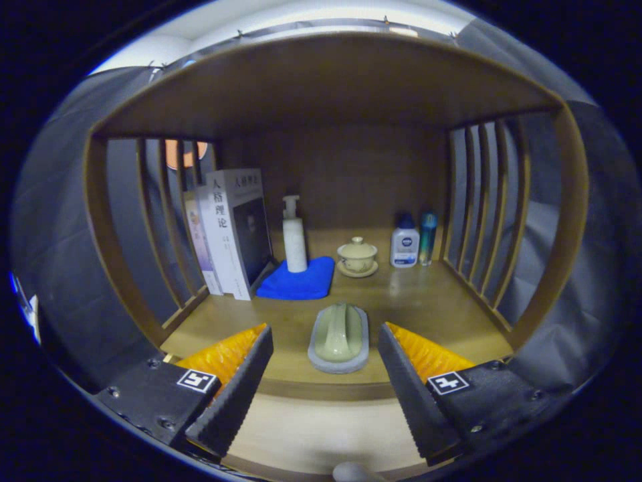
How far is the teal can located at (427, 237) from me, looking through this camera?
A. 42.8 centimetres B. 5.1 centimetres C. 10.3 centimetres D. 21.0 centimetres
A.
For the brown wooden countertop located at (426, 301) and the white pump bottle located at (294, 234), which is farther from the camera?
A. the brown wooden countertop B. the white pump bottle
B.
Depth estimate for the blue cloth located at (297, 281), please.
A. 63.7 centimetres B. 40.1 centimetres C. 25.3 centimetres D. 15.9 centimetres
B.
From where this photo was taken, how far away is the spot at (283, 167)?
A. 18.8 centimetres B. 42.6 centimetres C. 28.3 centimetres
B.
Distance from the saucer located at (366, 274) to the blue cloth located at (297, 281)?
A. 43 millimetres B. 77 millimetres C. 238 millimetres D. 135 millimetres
D.
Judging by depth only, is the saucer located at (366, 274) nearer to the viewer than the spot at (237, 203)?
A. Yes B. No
B.
